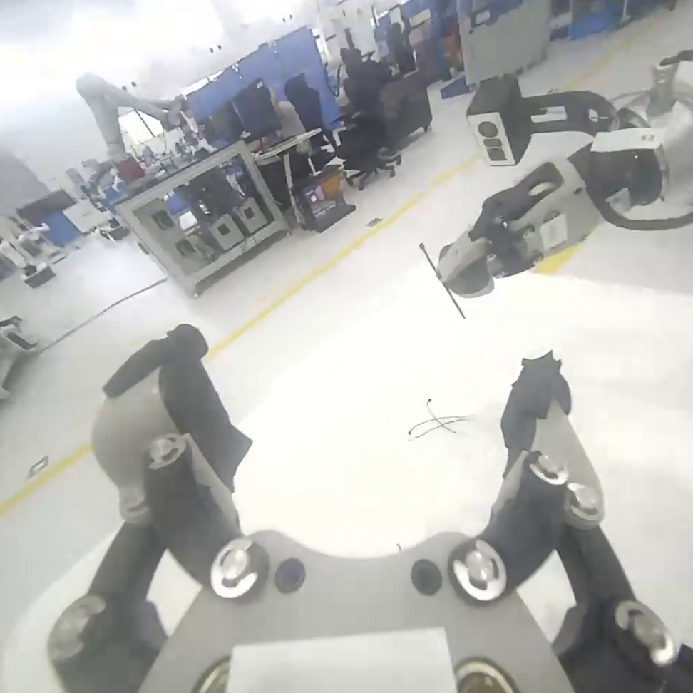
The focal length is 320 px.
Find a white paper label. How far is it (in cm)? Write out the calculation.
Pixel: (381, 681)
Edge pixels: (229, 679), (453, 679)
Size in the image = 453 - 229 = 224 px
Real size ≈ 3.3 cm
Depth = focal length * real size / size in the image = 320 * 3.3 / 224 = 4.7 cm
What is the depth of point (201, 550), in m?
0.065
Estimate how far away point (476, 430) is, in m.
0.430
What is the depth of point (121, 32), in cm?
371.7
